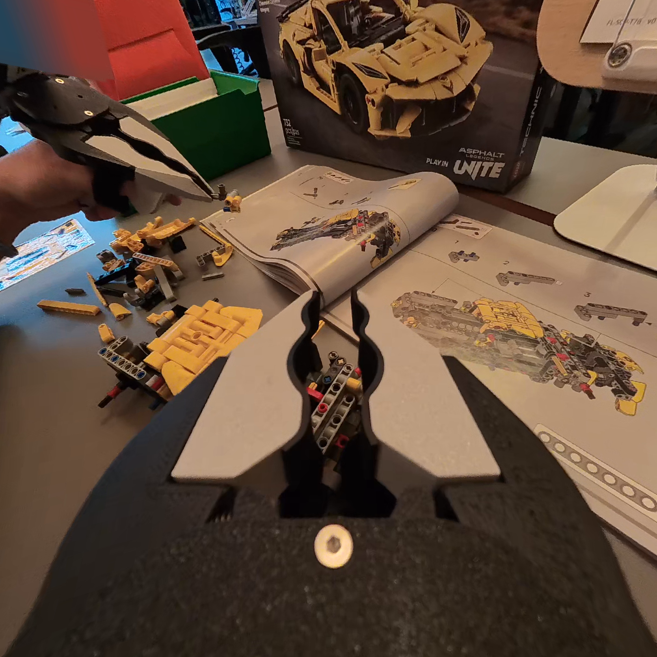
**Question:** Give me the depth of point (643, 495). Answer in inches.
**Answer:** Approximately 6.0 inches

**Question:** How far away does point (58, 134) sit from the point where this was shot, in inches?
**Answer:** Approximately 10.5 inches

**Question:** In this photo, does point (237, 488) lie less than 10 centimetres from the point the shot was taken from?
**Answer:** Yes

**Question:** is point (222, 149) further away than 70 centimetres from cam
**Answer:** No

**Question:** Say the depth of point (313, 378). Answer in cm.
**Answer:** Approximately 22.3 centimetres

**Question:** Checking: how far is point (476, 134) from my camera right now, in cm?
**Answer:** Approximately 32.8 centimetres

